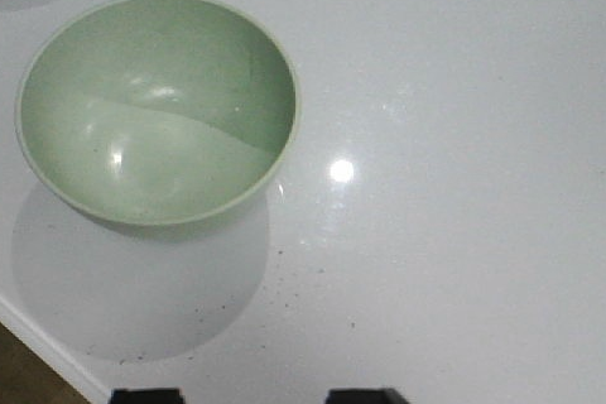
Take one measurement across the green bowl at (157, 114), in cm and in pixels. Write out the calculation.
Actual span ≈ 12.9 cm
Edges: (17, 109), (296, 109)
Span in pixels = 296 - 17 = 279 px
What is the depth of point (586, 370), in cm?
31.1
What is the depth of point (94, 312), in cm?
31.8
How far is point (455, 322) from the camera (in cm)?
32.0
